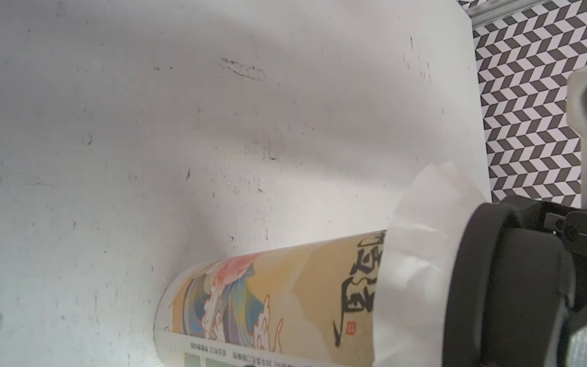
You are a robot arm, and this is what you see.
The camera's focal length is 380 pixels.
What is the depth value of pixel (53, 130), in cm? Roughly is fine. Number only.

19

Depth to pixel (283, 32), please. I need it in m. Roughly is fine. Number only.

0.31

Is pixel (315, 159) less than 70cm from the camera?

Yes.

